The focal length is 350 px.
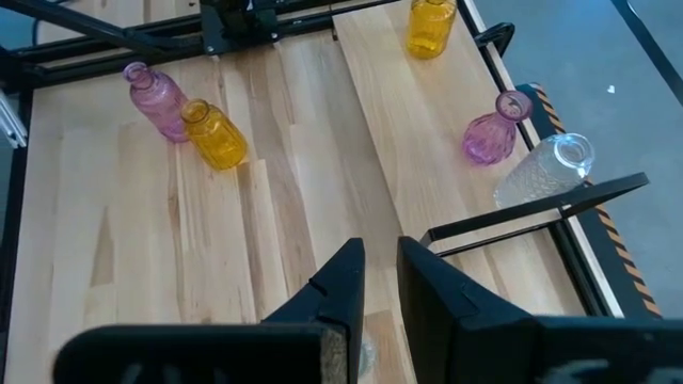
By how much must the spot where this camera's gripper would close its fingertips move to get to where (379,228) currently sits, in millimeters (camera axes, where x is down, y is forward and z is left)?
(32, 368, -32)

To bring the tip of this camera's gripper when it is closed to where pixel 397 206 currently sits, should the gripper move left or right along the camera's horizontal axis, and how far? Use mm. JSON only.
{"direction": "right", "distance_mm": 52}

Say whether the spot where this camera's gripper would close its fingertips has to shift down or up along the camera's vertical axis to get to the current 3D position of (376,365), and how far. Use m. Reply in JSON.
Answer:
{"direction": "down", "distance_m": 0.193}

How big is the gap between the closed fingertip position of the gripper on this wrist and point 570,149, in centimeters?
29.1

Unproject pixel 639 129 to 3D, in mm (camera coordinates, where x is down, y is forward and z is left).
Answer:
(-267, 1469, -1251)

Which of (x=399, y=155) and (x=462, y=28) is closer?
(x=399, y=155)

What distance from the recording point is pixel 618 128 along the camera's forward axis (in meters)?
1.48

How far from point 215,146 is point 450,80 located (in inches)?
13.62

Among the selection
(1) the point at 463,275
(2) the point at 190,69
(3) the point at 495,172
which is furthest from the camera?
(2) the point at 190,69

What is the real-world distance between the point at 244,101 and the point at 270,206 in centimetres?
18.5

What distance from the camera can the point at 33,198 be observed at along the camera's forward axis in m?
0.51

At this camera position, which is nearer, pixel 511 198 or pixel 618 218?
pixel 511 198

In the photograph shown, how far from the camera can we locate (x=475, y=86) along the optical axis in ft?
1.63

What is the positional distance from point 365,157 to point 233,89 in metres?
0.25

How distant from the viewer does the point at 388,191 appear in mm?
452

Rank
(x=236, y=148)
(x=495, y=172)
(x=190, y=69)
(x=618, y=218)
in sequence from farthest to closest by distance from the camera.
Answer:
1. (x=618, y=218)
2. (x=190, y=69)
3. (x=236, y=148)
4. (x=495, y=172)

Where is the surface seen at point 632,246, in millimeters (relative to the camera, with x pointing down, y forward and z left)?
(209, 1294, -1073)

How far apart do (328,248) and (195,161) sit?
242mm

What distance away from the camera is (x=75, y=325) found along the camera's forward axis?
44.2 cm

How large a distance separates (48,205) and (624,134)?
1903 millimetres

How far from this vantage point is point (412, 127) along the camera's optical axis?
1.570ft

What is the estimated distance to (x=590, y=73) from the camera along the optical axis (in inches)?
62.22

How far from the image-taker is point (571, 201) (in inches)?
11.73

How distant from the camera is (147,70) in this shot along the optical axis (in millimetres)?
437

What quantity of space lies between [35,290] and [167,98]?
1.026 ft

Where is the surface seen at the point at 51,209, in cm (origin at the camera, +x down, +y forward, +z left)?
(2.6, 49.9, 43.4)

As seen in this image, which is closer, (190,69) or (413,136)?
(413,136)
